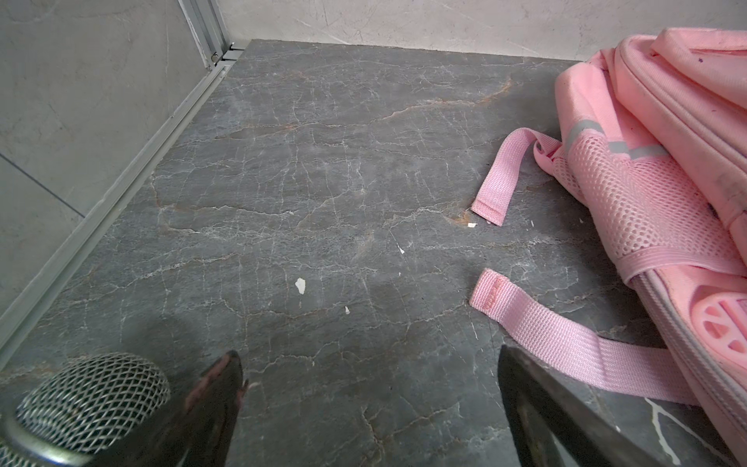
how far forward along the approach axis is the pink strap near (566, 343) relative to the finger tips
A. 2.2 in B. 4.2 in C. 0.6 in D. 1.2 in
D

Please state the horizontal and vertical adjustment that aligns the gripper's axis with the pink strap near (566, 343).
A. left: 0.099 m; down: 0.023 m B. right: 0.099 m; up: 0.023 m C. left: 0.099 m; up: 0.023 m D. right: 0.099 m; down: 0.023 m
D

